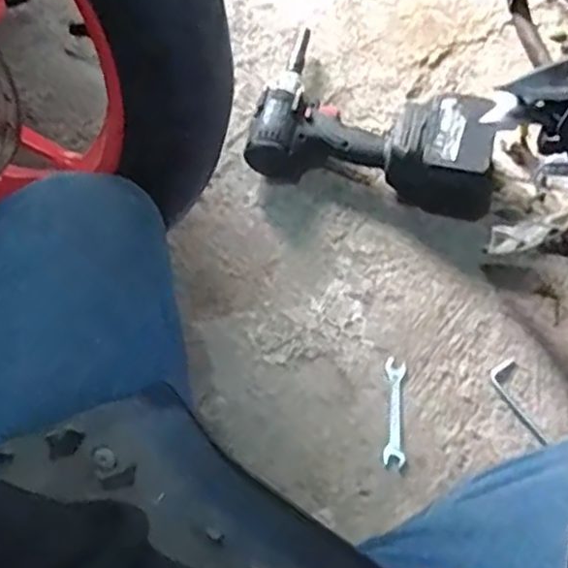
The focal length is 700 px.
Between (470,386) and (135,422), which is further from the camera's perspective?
(470,386)

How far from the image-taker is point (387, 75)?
872mm

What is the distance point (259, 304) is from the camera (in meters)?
0.75

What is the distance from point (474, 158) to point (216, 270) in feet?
0.96

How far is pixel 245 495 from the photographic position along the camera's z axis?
37.3cm

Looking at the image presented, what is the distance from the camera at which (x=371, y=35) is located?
0.90 metres

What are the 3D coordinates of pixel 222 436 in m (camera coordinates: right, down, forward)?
(-0.061, 0.150, 0.693)

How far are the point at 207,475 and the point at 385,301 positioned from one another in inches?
15.99

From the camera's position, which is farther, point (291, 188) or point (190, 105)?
point (291, 188)

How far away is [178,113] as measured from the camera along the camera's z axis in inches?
21.47

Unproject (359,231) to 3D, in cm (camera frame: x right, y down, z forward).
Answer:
(8.3, -5.9, 77.9)

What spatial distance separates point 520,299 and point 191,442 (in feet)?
1.54

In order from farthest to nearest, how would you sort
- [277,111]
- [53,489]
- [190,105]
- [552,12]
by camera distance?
[552,12] → [277,111] → [190,105] → [53,489]

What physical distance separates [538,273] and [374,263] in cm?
16.9

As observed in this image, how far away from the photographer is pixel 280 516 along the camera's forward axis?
0.37 m

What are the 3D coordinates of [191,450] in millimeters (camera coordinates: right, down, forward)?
(-50, 89, 377)

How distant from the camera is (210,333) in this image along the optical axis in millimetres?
732

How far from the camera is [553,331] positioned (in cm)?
72.4

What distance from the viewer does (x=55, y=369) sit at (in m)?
0.42

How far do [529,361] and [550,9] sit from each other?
18.83 inches

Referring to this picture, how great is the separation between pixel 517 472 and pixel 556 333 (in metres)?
0.27

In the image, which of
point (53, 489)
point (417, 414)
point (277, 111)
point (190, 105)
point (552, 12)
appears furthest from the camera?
point (552, 12)

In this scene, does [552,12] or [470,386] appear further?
[552,12]
